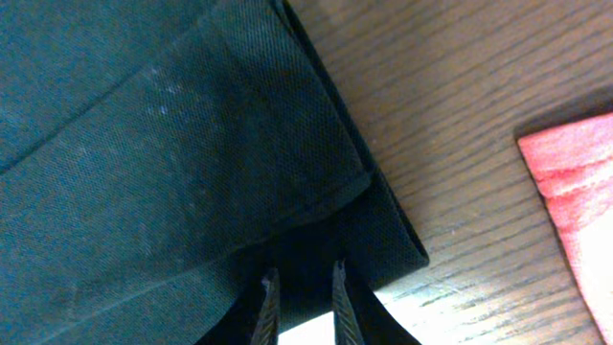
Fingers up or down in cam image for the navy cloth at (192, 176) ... up
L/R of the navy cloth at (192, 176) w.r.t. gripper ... left
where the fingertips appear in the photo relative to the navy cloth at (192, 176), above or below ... below
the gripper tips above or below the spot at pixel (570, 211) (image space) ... below
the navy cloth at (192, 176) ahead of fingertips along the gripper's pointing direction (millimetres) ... 22
